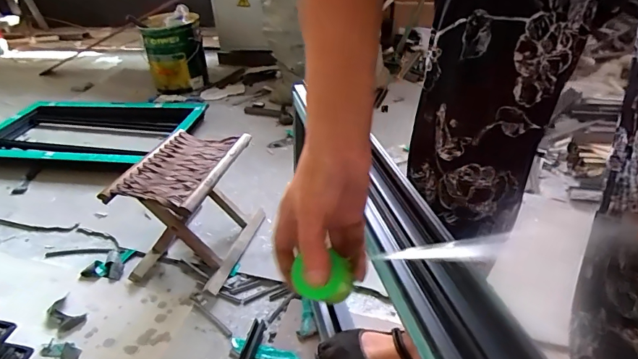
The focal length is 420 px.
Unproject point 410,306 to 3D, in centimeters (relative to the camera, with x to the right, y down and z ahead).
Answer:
(8.1, 11.3, 38.2)

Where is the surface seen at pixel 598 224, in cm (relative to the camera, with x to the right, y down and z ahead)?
(38.8, 6.1, 60.6)

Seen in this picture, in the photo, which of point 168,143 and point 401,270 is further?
point 168,143

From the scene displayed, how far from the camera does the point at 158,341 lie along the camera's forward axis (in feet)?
2.975

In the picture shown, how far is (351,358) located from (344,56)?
548 mm

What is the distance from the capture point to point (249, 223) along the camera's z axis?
1195 millimetres

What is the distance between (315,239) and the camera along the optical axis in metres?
0.339

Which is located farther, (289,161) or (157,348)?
(289,161)

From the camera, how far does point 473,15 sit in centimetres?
44.3

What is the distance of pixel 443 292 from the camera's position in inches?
15.02

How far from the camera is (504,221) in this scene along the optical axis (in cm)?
57.1

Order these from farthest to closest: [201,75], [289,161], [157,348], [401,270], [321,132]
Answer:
1. [201,75]
2. [289,161]
3. [157,348]
4. [401,270]
5. [321,132]

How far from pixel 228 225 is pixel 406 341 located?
2.364 ft

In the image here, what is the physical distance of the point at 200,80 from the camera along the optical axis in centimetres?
209.5

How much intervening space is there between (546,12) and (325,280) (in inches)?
13.58

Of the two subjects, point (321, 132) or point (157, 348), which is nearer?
point (321, 132)

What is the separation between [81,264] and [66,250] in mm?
105

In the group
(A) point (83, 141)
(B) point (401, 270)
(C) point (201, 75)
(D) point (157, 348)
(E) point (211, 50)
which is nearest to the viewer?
(B) point (401, 270)

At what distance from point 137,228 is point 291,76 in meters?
0.944

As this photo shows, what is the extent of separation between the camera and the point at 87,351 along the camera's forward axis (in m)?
0.879

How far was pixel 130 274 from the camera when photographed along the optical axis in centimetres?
105.8

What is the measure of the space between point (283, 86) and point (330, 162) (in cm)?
165.6

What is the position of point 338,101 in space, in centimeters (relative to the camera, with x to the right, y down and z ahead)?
(1.6, -6.6, 34.9)
